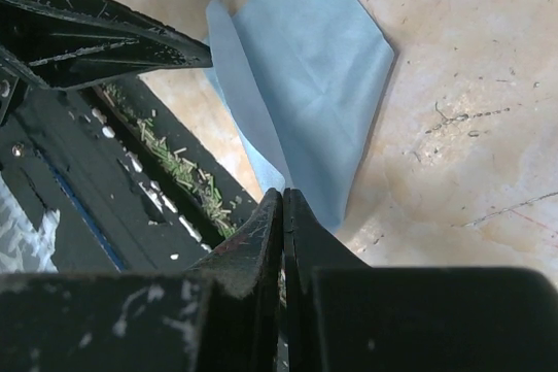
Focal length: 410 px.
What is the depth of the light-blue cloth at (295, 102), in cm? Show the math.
Actual size ≈ 7.5 cm
Endpoints: (241, 136), (389, 45)
Size in the image = sqrt((389 - 241)^2 + (136 - 45)^2) = 174 px
Distance from the camera = focal length * actual size / size in the image = 410 * 7.5 / 174 = 17.7 cm
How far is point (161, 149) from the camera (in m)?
0.267
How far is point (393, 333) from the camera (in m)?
0.031
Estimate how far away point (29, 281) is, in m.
0.033
